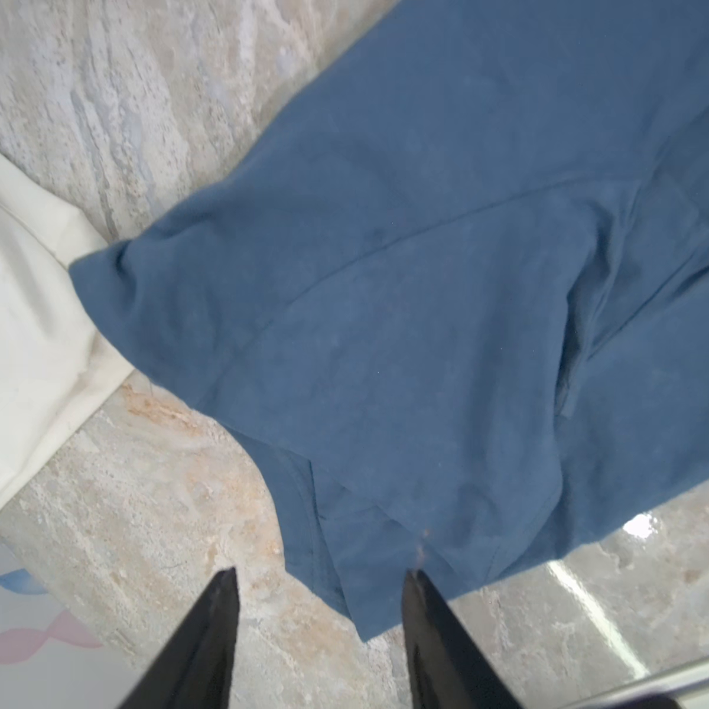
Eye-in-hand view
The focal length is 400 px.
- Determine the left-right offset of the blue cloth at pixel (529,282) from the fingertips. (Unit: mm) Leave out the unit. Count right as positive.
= +94
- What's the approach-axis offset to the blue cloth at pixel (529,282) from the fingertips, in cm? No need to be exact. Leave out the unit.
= 11
